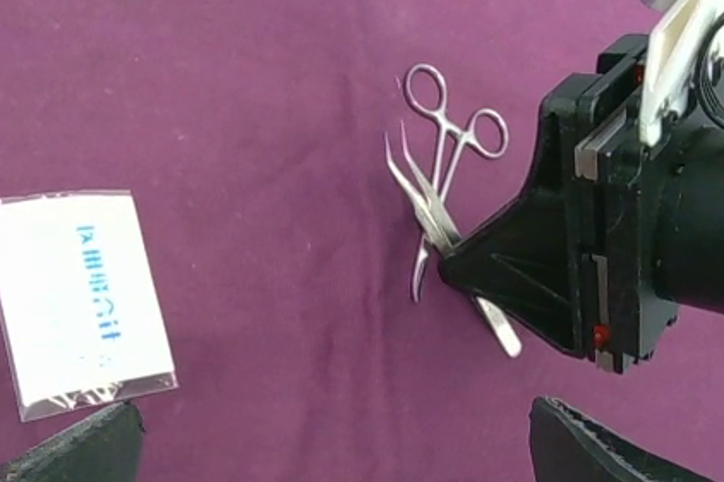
Query: The cloth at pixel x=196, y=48 closer than 8 centimetres to the fingertips?
A: Yes
B: No
Result: B: No
